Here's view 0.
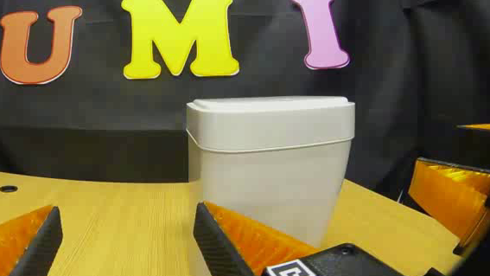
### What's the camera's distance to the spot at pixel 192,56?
Somewhere near 71.9 cm.

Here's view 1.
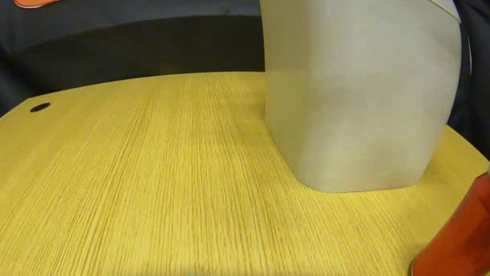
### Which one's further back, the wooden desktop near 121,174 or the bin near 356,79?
I'd go with the wooden desktop.

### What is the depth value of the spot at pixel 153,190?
About 21.4 cm.

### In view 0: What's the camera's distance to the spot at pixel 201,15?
It's roughly 71.0 cm from the lens.

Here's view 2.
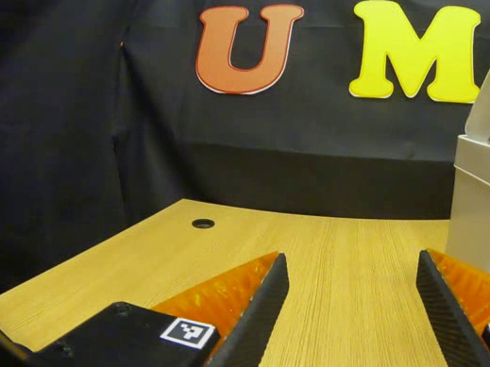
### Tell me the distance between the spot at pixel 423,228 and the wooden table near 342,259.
Roughly 23.2 cm.

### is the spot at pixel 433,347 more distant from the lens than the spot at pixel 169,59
No.

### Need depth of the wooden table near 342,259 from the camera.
48.8 cm, roughly.

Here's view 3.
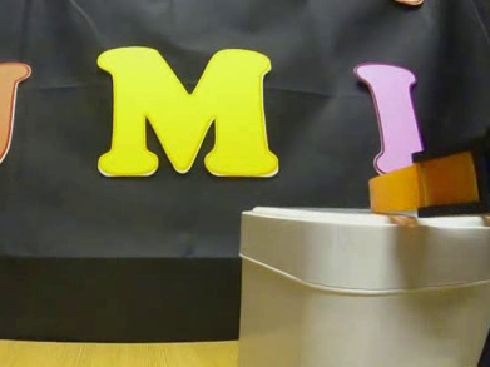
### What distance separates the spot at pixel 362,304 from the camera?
The camera is 22.2 cm from the spot at pixel 362,304.

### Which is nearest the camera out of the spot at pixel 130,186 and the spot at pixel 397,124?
I'd say the spot at pixel 130,186.

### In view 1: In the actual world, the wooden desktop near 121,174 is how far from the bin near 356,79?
The distance is about 23.0 cm.

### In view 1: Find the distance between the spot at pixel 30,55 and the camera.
It's 49.5 cm away.

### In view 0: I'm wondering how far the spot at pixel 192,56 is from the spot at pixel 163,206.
About 44.9 cm.

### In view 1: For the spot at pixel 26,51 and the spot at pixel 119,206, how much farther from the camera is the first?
It's 29.4 cm deeper.

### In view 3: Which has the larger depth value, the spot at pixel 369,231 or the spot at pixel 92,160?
It would be the spot at pixel 92,160.

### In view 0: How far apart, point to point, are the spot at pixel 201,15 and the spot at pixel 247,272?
approx 76.9 cm

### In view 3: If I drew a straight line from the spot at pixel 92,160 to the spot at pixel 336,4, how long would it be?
70.9 cm

